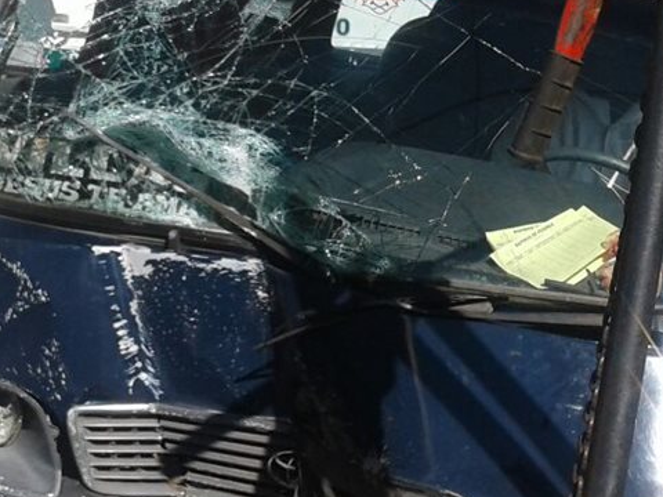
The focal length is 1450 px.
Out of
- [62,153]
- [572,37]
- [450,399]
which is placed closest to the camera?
[572,37]

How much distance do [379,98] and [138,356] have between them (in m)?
0.87

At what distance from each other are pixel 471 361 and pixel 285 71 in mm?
945

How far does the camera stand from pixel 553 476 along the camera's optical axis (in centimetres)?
259

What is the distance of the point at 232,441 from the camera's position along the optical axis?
2.87 metres

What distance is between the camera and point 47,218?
310 centimetres

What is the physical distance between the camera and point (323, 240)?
3.02 metres

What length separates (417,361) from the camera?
110 inches

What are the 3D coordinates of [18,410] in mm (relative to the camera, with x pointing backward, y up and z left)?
(-2990, -330, 637)

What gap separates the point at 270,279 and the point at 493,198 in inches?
21.6

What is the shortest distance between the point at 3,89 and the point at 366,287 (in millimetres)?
1073

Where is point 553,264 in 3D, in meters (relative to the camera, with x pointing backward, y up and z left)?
(-3.04, -0.03, -0.47)

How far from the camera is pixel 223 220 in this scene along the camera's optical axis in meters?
3.02

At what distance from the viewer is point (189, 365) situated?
2.89 meters

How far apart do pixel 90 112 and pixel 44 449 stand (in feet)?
2.59

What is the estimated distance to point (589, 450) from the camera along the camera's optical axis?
1.93 metres

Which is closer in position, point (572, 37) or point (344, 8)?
point (572, 37)

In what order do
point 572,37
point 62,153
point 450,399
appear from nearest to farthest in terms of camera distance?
point 572,37, point 450,399, point 62,153

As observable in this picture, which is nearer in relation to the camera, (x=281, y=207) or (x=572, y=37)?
(x=572, y=37)

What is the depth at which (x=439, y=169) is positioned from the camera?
10.5 ft

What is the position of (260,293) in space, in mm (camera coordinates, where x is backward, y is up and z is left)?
(-2927, -90, 143)

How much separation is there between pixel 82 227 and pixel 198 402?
47 centimetres
